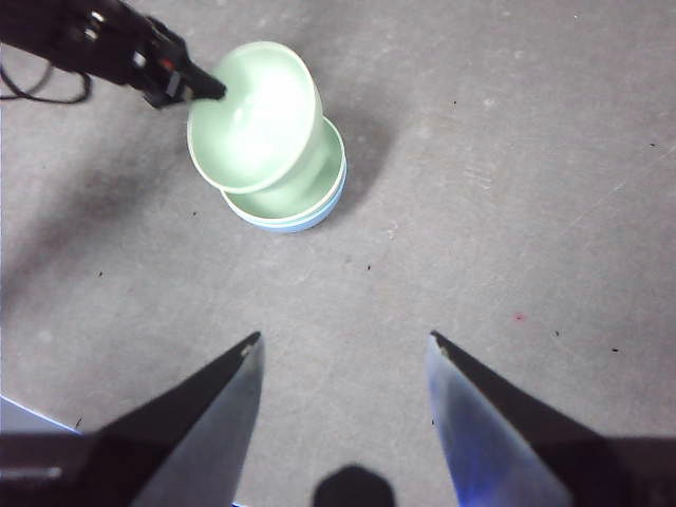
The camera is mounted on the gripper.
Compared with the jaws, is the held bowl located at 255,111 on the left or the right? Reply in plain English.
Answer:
Should be left.
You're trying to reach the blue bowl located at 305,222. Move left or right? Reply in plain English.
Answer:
Pretty sure it's left.
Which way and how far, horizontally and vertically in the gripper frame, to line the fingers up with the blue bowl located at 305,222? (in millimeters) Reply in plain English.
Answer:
The sideways and vertical offset from the gripper's axis to the blue bowl located at 305,222 is 42 millimetres left and 75 millimetres down.
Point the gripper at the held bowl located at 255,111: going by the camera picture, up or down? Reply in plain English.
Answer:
It has to go up to point at the held bowl located at 255,111.
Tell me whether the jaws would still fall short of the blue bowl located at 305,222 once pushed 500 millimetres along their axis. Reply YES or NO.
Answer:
NO
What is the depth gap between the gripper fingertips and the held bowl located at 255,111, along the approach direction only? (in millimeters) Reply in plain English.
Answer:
Roughly 353 millimetres.
